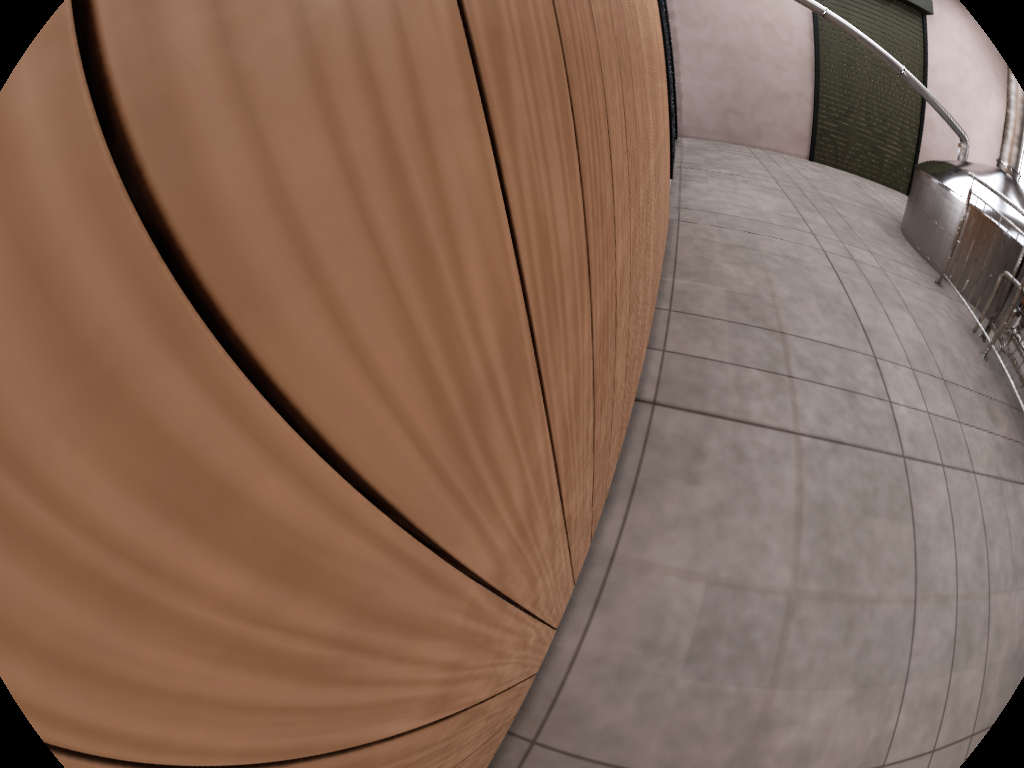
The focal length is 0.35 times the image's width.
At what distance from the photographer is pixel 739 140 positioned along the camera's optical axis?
421.5 cm

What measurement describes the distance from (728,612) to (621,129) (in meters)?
1.147

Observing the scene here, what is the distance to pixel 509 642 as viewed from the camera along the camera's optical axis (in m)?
0.354

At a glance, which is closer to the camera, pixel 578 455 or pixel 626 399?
pixel 578 455

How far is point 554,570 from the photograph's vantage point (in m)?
0.499

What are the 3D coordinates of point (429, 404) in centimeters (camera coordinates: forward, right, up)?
(14.0, -3.3, -0.8)

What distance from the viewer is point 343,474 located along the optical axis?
12.6 centimetres

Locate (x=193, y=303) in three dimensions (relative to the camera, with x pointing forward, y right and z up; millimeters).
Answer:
(66, -84, 21)

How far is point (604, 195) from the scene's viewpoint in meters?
0.343

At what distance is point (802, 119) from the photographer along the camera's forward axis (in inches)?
129.49

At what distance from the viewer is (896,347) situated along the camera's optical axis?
3.683ft

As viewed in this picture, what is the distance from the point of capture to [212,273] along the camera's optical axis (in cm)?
5.5

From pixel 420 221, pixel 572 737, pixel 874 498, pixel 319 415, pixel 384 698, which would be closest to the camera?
pixel 319 415

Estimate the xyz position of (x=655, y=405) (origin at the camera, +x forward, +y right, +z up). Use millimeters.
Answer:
(1259, 539, -81)

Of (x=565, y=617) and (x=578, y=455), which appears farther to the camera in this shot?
(x=565, y=617)

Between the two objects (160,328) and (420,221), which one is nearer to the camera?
(160,328)

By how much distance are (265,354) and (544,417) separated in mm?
231

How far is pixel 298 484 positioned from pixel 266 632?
5.4 centimetres

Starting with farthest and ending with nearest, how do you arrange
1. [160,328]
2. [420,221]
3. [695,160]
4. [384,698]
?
[695,160]
[384,698]
[420,221]
[160,328]

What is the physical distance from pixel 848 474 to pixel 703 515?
2.126ft

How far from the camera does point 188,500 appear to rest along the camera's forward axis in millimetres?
55

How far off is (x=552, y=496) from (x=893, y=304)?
272.7 cm

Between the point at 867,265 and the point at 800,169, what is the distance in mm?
3170
